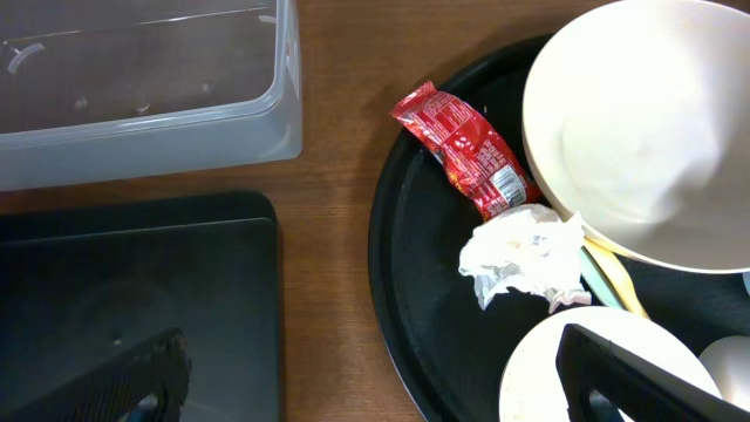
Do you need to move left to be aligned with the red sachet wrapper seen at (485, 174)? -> no
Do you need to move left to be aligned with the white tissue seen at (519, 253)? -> no
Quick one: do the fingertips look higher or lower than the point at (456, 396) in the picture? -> Higher.
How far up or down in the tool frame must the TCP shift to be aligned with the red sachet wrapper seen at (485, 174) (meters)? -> 0.023 meters down.
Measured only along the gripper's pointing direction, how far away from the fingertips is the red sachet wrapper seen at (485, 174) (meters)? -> 0.185 meters.
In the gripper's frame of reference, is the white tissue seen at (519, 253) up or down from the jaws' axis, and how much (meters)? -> 0.061 meters down.
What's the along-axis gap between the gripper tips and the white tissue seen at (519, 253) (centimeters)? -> Approximately 13.9 centimeters.
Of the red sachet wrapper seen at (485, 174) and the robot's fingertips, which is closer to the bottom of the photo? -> The robot's fingertips.
